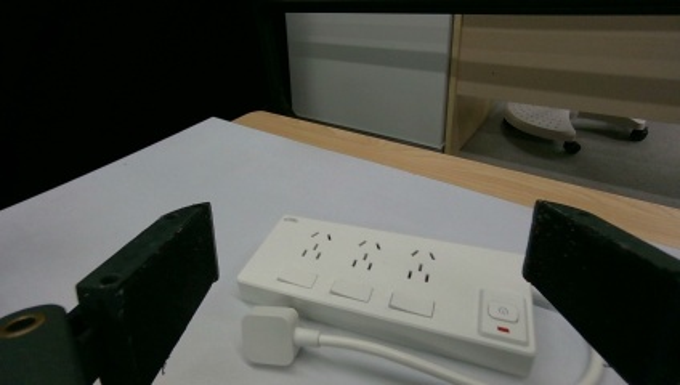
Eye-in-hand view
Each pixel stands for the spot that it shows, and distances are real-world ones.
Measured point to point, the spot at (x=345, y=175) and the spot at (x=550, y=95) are 116.8 cm apart.
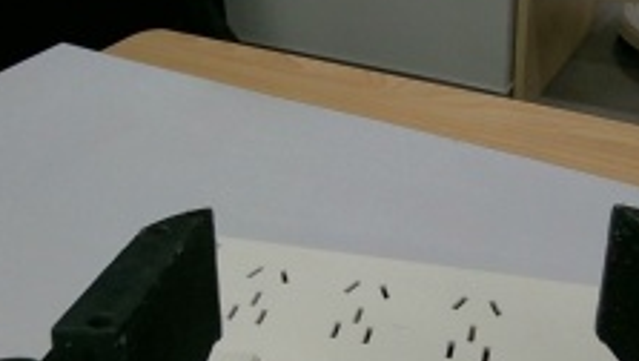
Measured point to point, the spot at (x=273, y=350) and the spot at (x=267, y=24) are 161.5 cm apart.
